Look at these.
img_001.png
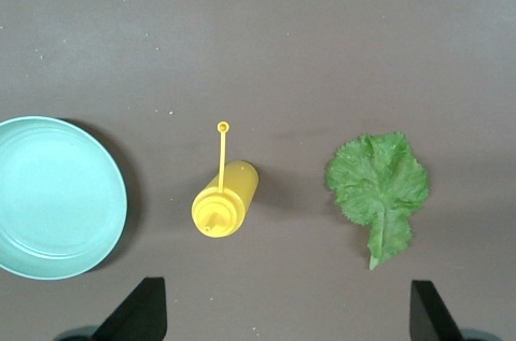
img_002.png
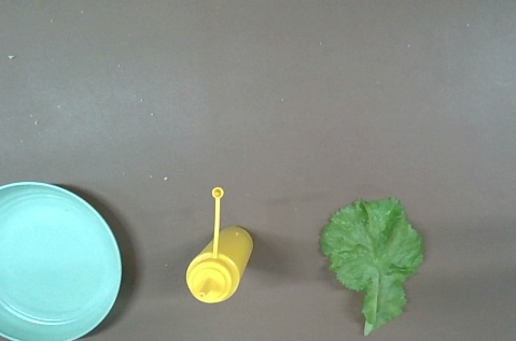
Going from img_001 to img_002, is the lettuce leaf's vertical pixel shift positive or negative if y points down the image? Positive
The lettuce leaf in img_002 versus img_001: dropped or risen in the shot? Dropped
